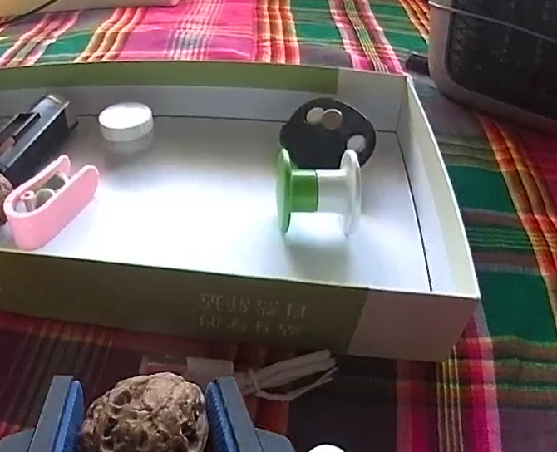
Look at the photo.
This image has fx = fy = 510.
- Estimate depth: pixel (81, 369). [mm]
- 158 millimetres
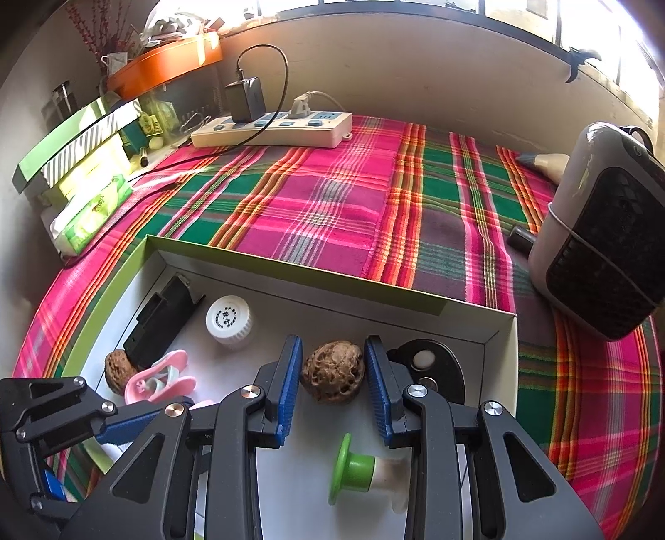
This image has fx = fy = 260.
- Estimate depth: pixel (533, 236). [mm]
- 162 millimetres
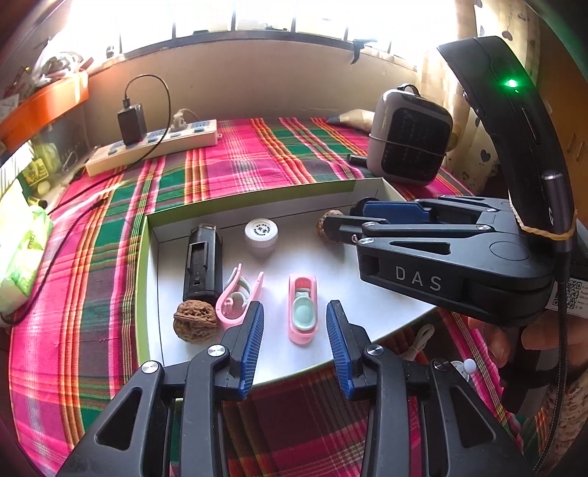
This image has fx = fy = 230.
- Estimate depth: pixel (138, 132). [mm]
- 272 millimetres
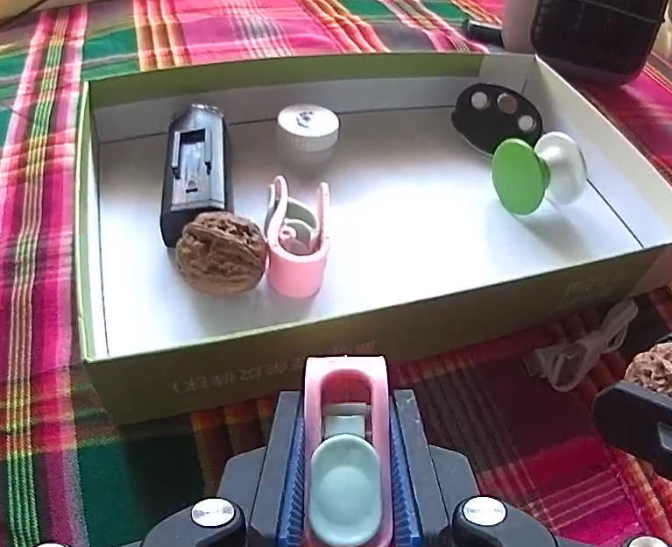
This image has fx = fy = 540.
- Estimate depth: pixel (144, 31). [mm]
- 308 millimetres
